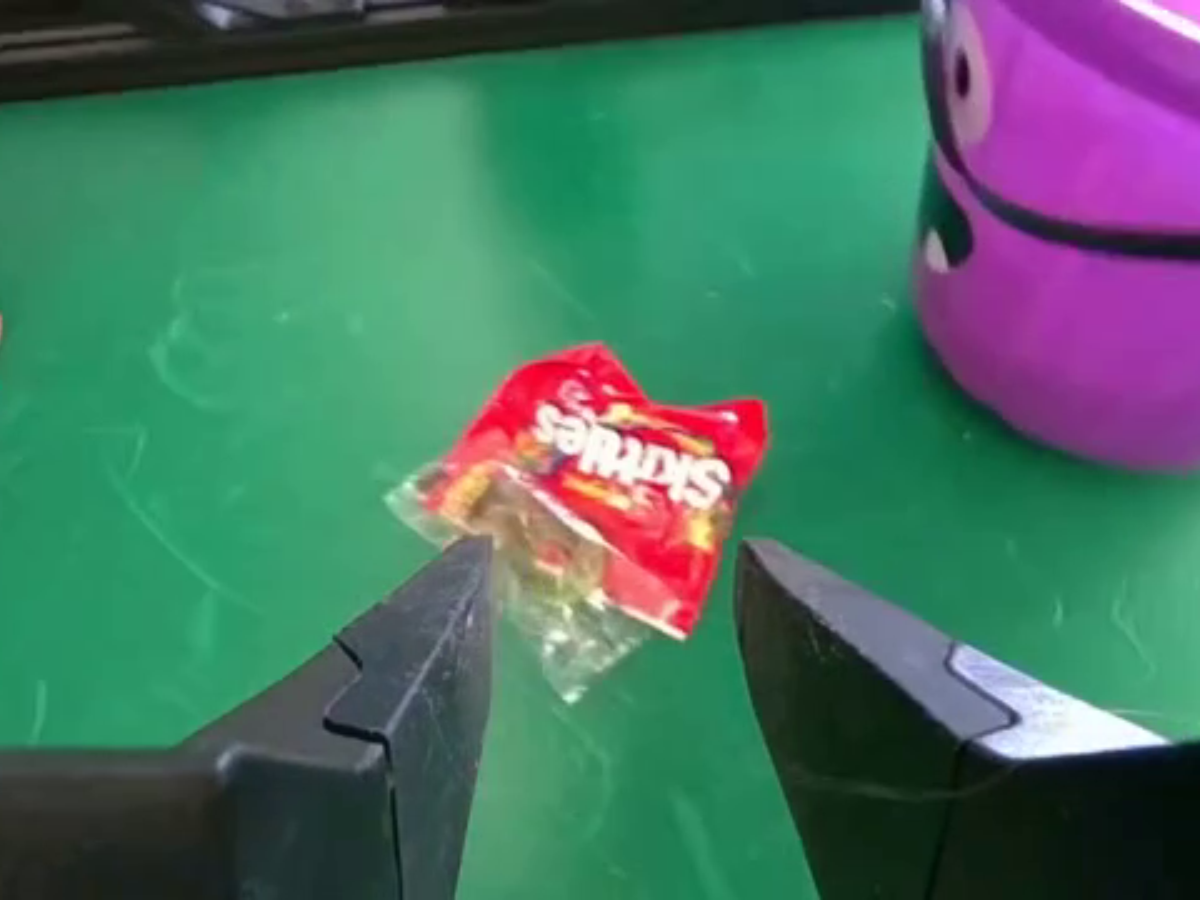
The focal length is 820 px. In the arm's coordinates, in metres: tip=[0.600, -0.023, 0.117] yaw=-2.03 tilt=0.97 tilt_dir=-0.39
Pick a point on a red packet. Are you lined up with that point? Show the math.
Red packet: pixel (601, 476)
Where the gripper would land, going straight down: (648, 771)
Gap right in the picture ≈ -0.007 m
Gap up in the picture ≈ 0.073 m
Picture right, in the arm's axes = (cos(yaw), sin(yaw)) = (cos(-2.03), sin(-2.03)) = (-0.443, -0.896)
Picture up, in the arm's axes = (-sin(yaw), cos(yaw)) = (0.896, -0.443)
Move = gap right × picture right + gap up × picture up = -0.007 × (-0.443, -0.896) + 0.073 × (0.896, -0.443) = (0.069, -0.026) m
Target = tip + move = (0.600, -0.023) + (0.069, -0.026) = (0.669, -0.049) m
Length of the move = √(0.069² + (-0.026)²) = 0.074 m
Lined up (within 0.02 m)? 0.074 ≥ 0.02, so no
